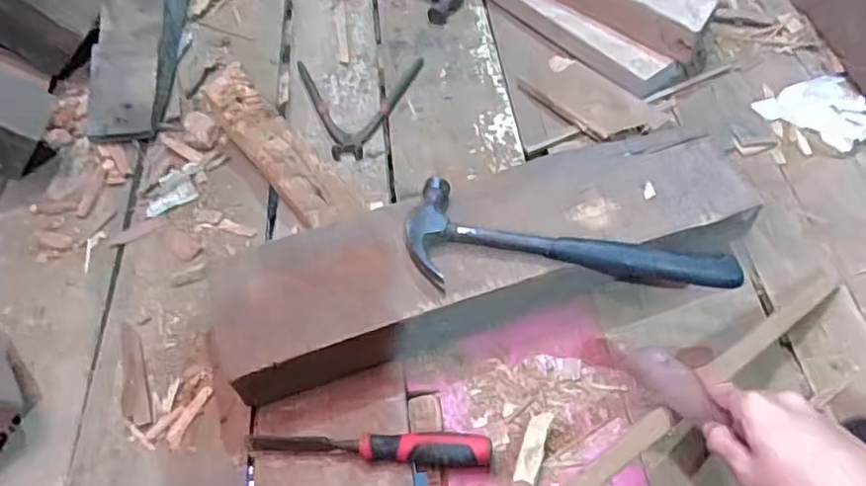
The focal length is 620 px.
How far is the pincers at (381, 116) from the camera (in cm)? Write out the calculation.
Opposite edges: (296, 63), (424, 63)
Actual span across the line of sight: about 18.1 cm
Apparent span = 424 - 296 = 128 px
Depth = focal length * actual span / apparent span = 620 * 18.1 / 128 = 87.7 cm
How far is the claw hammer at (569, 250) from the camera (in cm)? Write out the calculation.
Opposite edges: (421, 201), (742, 286)
Actual span across the line of sight: about 33.1 cm
Apparent span = sqrt((742 - 421)^2 + (286 - 201)^2) = 332 px
Depth = focal length * actual span / apparent span = 620 * 33.1 / 332 = 61.8 cm
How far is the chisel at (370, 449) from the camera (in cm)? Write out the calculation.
Opposite edges: (250, 449), (492, 449)
Actual span across the line of sight: about 23.4 cm
Apparent span = 492 - 250 = 242 px
Depth = focal length * actual span / apparent span = 620 * 23.4 / 242 = 60.0 cm
